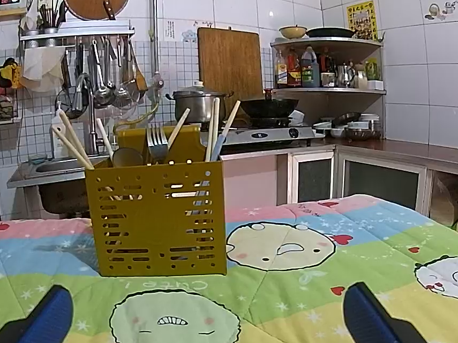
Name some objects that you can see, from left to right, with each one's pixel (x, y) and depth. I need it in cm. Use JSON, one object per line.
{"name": "metal ladle", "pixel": [104, 93], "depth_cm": 151.2}
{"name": "metal fork", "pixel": [157, 140], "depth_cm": 40.4}
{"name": "yellow utensil holder", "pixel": [167, 219], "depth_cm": 35.7}
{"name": "silver cooking pot", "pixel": [199, 99], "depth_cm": 145.3}
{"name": "rectangular wooden cutting board", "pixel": [230, 60], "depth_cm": 188.1}
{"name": "gas stove", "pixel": [238, 139], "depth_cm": 143.6}
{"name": "black wok", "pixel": [266, 108], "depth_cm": 161.0}

